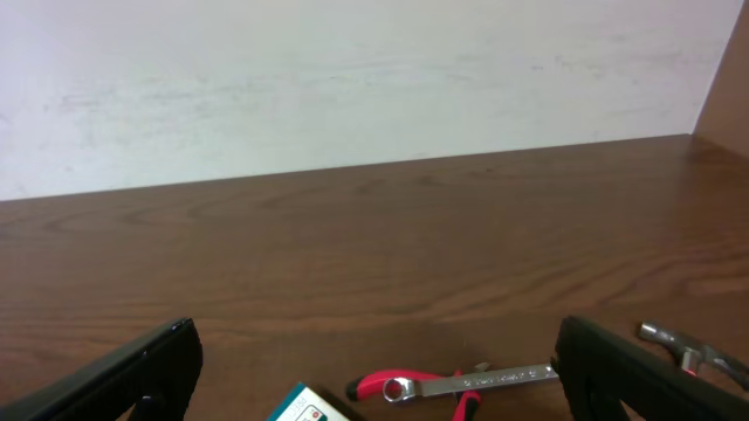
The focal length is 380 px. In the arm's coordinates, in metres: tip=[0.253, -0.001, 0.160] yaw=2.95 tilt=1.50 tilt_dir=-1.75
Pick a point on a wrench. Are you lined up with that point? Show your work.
Wrench: pixel (402, 387)
Spot straight below the gripper: below the image
Error right in the image ~ 0.003 m
Error up in the image ~ 0.105 m
Image right, in the arm's axes = (cos(yaw), sin(yaw)) = (cos(2.95), sin(2.95)) = (-0.982, 0.190)
Image up, in the arm's axes = (-sin(yaw), cos(yaw)) = (-0.190, -0.982)
Move = error right * image right + error up * image up = 0.003 * (-0.982, 0.190) + 0.105 * (-0.190, -0.982) = (-0.023, -0.103) m
Target = tip + move = (0.253, -0.001) + (-0.023, -0.103) = (0.230, -0.104) m
Length of the move = sqrt((-0.023)**2 + (-0.103)**2) = 0.106 m
Lined up (within 0.02 m)? 0.106 >= 0.02, so no
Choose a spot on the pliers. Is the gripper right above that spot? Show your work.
Pliers: pixel (368, 385)
Spot straight below the gripper: below the image
Error right in the image ~ -0.021 m
Error up in the image ~ 0.107 m
Image right, in the arm's axes = (cos(yaw), sin(yaw)) = (cos(2.95), sin(2.95)) = (-0.982, 0.190)
Image up, in the arm's axes = (-sin(yaw), cos(yaw)) = (-0.190, -0.982)
Move = error right * image right + error up * image up = -0.021 * (-0.982, 0.190) + 0.107 * (-0.190, -0.982) = (0.000, -0.109) m
Target = tip + move = (0.253, -0.001) + (0.000, -0.109) = (0.253, -0.110) m
Length of the move = sqrt(0.000**2 + (-0.109)**2) = 0.109 m
Lined up (within 0.02 m)? 0.109 >= 0.02, so no
